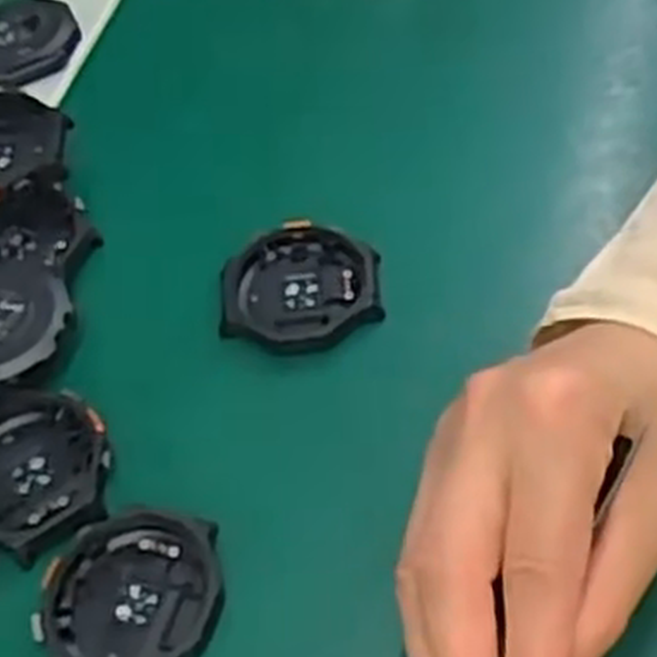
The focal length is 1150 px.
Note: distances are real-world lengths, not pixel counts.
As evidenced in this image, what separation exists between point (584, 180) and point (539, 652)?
26.01 inches

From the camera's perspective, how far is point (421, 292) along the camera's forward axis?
0.824 metres

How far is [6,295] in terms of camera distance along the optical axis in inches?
15.42

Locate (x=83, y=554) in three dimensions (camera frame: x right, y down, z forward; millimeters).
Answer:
(-70, 64, 349)

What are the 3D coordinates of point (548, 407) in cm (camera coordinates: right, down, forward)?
(5.3, 1.8, 27.3)

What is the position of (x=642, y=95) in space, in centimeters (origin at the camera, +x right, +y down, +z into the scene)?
(24.0, -17.8, 84.6)

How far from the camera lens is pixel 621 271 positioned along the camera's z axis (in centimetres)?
33.6

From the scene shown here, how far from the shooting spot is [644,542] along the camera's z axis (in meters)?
0.282

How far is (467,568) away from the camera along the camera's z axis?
0.270m

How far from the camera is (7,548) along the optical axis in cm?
35.4

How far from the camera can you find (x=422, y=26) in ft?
2.083

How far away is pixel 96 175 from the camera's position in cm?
60.8

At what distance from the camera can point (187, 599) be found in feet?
1.115
